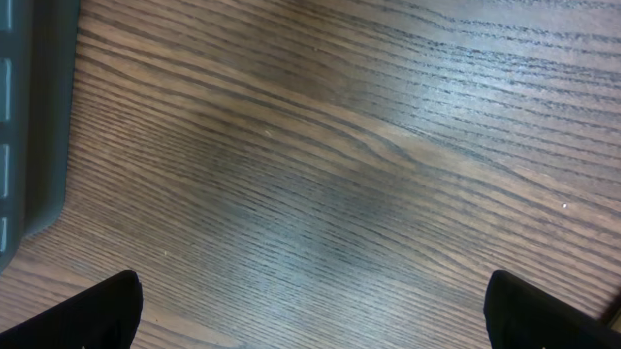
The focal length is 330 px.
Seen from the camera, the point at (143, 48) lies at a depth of 0.165 m.
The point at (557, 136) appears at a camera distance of 0.149 m.
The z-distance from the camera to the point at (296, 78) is 0.158 m.
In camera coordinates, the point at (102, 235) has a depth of 0.200 m.
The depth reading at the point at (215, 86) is 0.165 m.
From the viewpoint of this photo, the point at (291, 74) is 0.158 m away.
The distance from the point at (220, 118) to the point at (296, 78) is 0.045 m.
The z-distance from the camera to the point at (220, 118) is 0.169 m.
